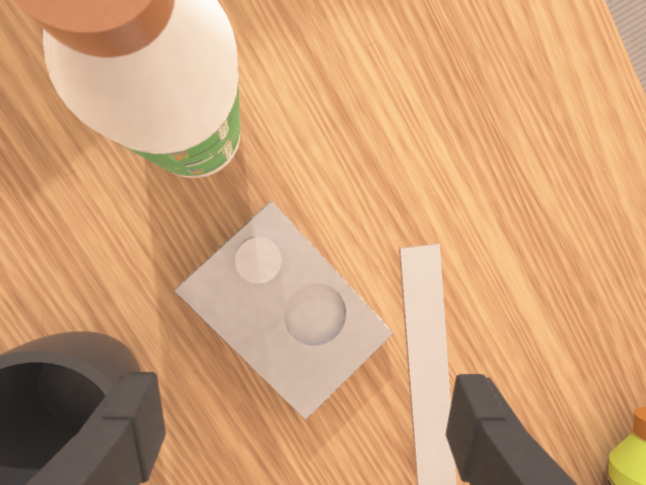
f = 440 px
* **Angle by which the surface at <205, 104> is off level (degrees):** 68 degrees
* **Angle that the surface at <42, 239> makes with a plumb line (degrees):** 90 degrees
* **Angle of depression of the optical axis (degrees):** 79 degrees
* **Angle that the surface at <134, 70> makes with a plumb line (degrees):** 23 degrees
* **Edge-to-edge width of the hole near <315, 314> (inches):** 1.4 in
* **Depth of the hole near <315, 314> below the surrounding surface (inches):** 0.2 in
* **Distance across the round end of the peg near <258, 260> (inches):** 0.9 in
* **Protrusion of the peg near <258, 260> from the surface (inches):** 0.6 in
